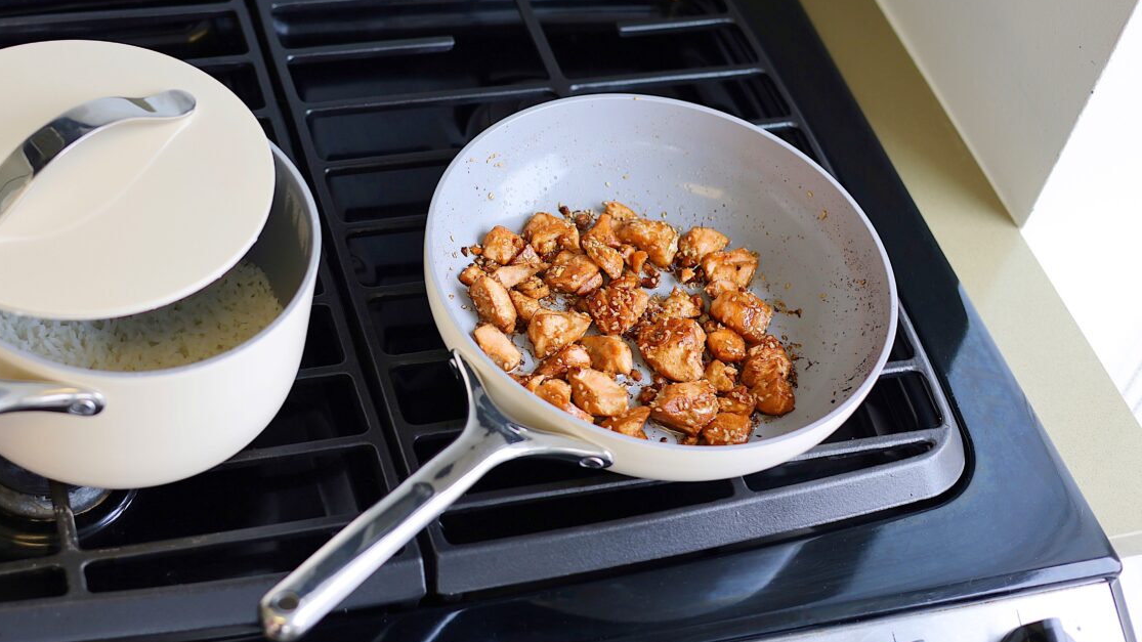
The white frying pan @ (649, 182) is roughly 0.25 metres across.
A string stretched from the pan rim @ (605, 433) to the white frying pan @ (649, 182) would measure 0.26 metres.
Edge to edge, the pan rim @ (605, 433) spans 0.25 metres.
